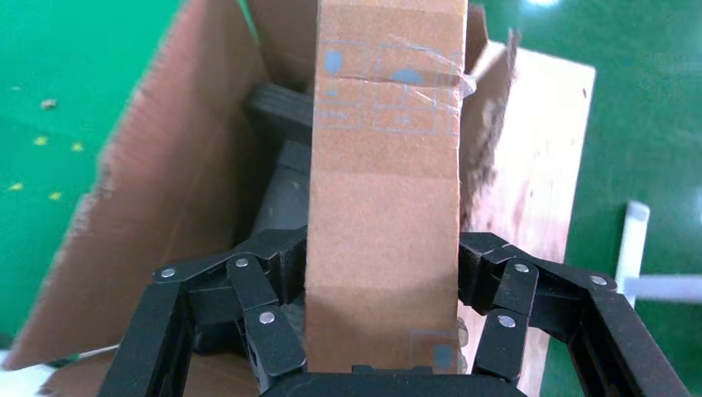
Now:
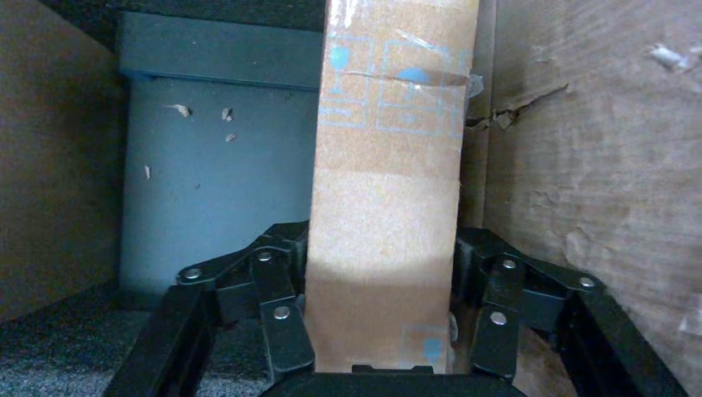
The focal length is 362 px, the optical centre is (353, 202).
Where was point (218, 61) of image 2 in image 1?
hidden
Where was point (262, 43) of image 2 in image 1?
hidden
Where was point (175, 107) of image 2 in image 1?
[293, 183]
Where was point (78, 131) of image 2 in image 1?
[250, 183]
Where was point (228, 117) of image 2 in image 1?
hidden
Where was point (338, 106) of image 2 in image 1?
moved
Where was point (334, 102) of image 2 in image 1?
moved
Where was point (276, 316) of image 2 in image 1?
on the gripper
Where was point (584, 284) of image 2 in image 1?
on the gripper
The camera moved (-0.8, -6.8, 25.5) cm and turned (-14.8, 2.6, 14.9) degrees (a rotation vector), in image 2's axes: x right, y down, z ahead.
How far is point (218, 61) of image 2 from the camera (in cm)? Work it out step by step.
In image 1: hidden, so can't triangulate
Depth ≈ 24.8 cm
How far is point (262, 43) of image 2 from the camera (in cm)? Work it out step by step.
In image 1: hidden, so can't triangulate
Depth ≈ 24.9 cm
